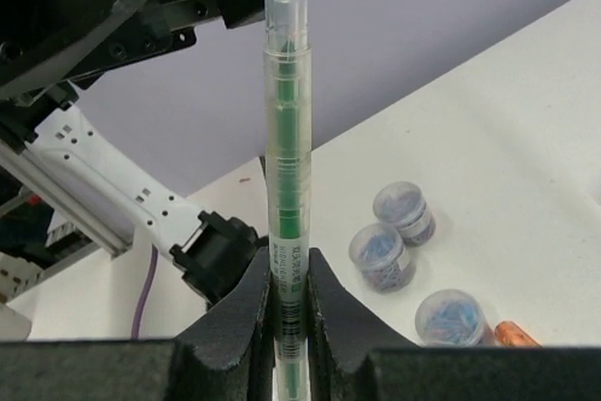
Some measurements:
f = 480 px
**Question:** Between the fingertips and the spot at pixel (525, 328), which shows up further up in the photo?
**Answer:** the fingertips

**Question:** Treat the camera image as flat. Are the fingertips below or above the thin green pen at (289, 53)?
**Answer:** below

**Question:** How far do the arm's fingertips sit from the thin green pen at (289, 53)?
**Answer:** 3.0 inches

